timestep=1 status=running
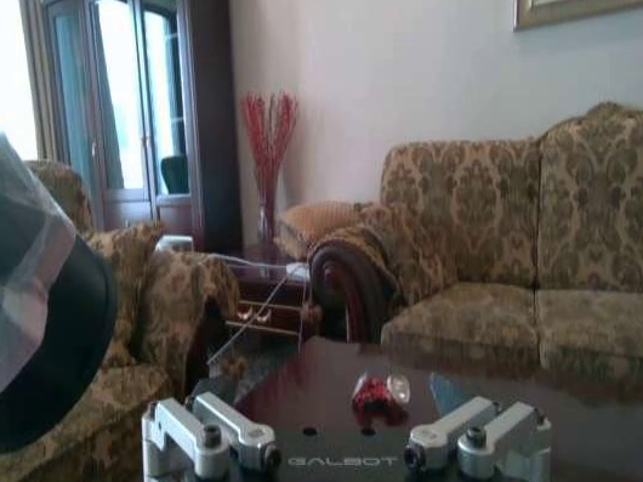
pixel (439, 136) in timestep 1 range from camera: 2.20 m
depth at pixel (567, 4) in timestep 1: 1.88 m
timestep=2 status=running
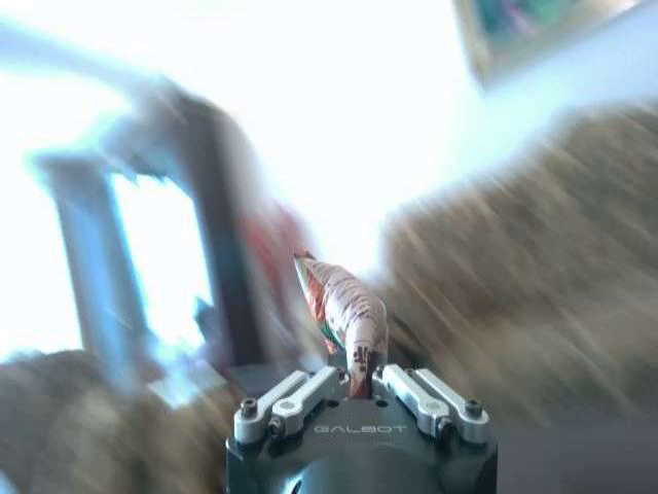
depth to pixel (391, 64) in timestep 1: 2.28 m
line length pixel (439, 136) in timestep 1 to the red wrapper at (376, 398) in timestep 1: 1.66 m
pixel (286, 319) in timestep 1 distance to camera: 1.76 m
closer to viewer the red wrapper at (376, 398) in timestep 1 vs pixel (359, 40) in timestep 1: the red wrapper at (376, 398) in timestep 1
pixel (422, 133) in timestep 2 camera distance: 1.31 m
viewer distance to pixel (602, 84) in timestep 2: 1.02 m
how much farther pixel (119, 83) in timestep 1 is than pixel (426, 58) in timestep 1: 0.51 m
